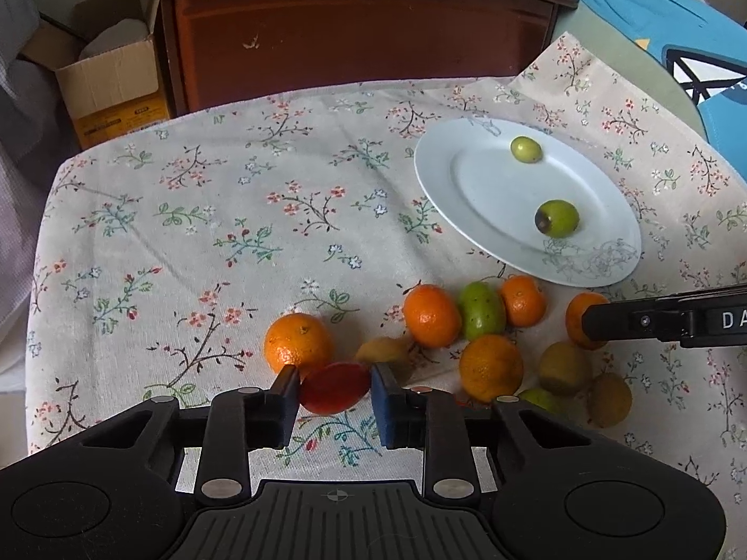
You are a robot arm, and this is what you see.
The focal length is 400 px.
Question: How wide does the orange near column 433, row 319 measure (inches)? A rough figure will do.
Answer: Approx. 1 in.

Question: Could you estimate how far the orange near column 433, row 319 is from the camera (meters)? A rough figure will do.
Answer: Approx. 0.19 m.

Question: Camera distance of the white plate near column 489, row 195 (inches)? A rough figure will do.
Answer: Approx. 11 in.

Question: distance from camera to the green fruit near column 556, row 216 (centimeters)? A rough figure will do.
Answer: Approx. 25 cm.

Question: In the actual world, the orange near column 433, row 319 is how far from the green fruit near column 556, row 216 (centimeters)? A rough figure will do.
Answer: Approx. 14 cm.

